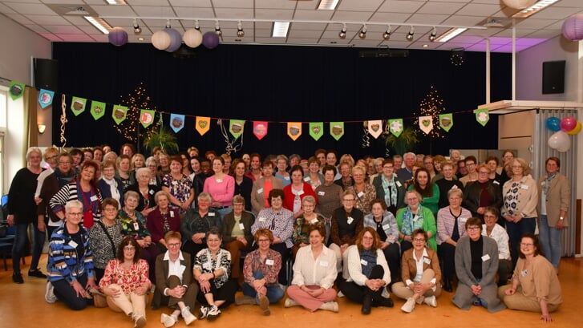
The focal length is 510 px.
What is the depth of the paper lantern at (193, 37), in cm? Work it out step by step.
Edge pixels: (182, 38), (202, 38)
Physical size ~ 29.0 cm
Size in the image = 202 - 182 = 20 px
Depth = focal length * physical size / size in the image = 510 * 29.0 / 20 = 739.5 cm
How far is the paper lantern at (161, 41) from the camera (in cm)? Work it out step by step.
Edge pixels: (160, 30), (160, 50)
Physical size ~ 28.3 cm
Size in the image = 50 - 30 = 20 px
Depth = focal length * physical size / size in the image = 510 * 28.3 / 20 = 721.6 cm
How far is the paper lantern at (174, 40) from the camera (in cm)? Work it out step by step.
Edge pixels: (172, 28), (172, 52)
Physical size ~ 36.0 cm
Size in the image = 52 - 28 = 24 px
Depth = focal length * physical size / size in the image = 510 * 36.0 / 24 = 765.0 cm
